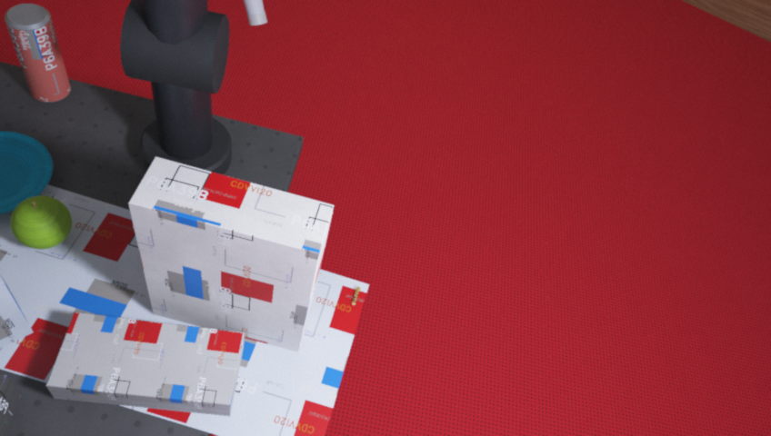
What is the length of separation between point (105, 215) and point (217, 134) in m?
0.185

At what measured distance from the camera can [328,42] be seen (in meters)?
2.038

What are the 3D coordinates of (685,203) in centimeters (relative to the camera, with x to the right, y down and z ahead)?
(94.7, -4.7, 192.6)

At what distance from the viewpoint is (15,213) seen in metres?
0.707

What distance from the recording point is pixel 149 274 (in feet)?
2.124

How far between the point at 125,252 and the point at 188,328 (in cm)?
15.6

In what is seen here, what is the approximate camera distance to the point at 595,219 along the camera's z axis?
5.925 feet

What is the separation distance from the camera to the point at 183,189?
0.568 meters

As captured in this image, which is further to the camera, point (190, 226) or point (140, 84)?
point (140, 84)

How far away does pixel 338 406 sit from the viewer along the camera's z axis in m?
1.326

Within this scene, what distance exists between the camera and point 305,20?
2081 millimetres

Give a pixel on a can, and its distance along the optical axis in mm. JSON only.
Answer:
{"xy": [38, 52], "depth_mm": 806}

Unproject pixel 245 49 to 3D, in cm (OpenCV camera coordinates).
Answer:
(-44.4, -53.6, 193.6)

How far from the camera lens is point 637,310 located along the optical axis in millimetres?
1641

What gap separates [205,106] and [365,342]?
0.806 metres

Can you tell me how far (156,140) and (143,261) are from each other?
264 mm

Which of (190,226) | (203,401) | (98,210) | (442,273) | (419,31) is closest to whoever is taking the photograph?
(190,226)

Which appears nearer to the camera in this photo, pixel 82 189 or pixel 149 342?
pixel 149 342
